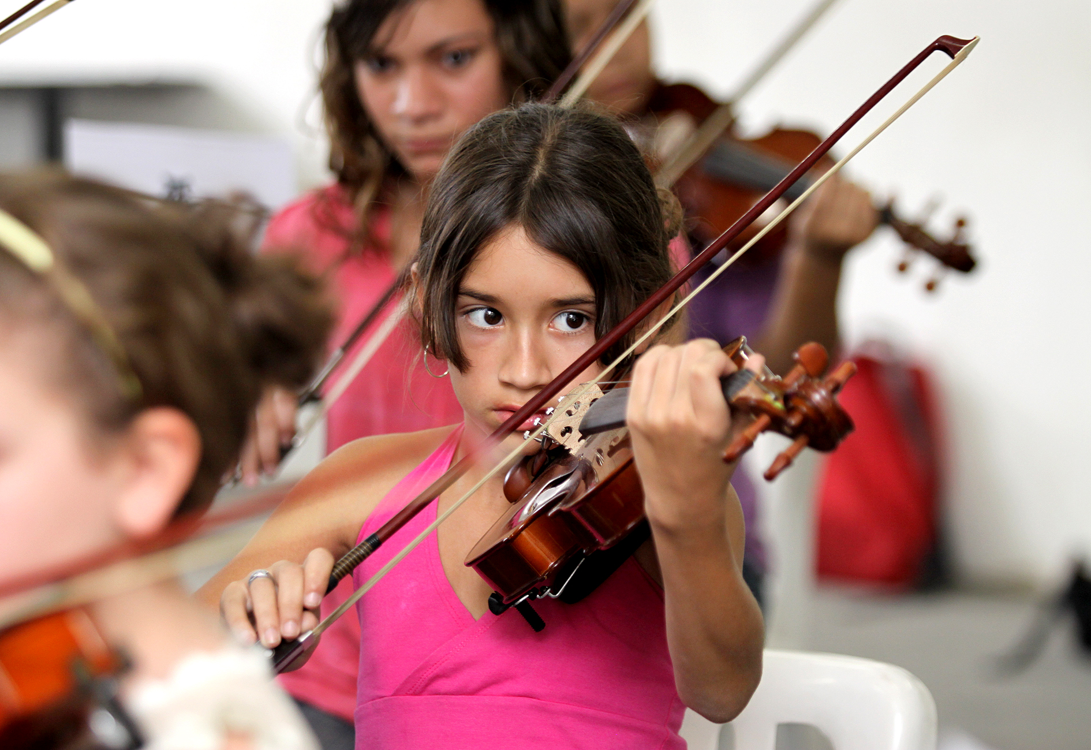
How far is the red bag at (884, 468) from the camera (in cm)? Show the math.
Edge pixels: (888, 354), (865, 582)
Physical size ~ 35.7 cm
Size in pixels = sqrt((888 - 865)**2 + (582 - 354)**2) = 229 px
Focal length ~ 4650 px
Distance = focal length * physical size / size in pixels = 4650 * 35.7 / 229 = 724.9 cm
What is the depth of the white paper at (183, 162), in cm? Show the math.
Edge pixels: (65, 149), (296, 177)
Physical size ~ 22.8 cm
Size in pixels = sqrt((296 - 65)**2 + (177 - 149)**2) = 233 px
Distance = focal length * physical size / size in pixels = 4650 * 22.8 / 233 = 455.0 cm
